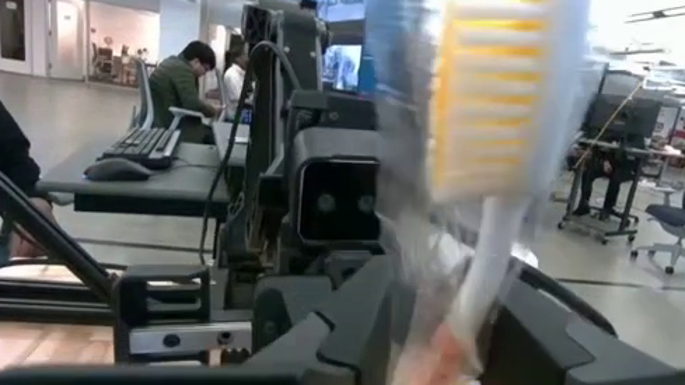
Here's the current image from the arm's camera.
> Does the point at <355, 289> sit beyond the 2.1 in mark from the camera? Return a boolean.
True
> What distance is the point at <203, 184> from the camera at (inches)? Reply in plain English.
41.5 in from the camera.
> How far away from the viewer does the point at <601, 307> sit (inches)? Reply in plain English.
111.9 in.
> What distance separates the point at <661, 270> from the camera (inches)? Reply in plain English.
The camera is 143.1 in from the point at <661, 270>.
> Need the farther of the point at <3, 308> and the point at <136, 293> from the camera. Reply in plain English.
The point at <3, 308> is more distant.
> From the camera, how far is the point at <504, 258> (inches)? Reply in plain English.
It's 2.9 in away.
> Kindly provide the distance between the point at <3, 308> and the point at <661, 270>. Measure in inches. Reply in plain English.
About 173.9 in, straight-line.
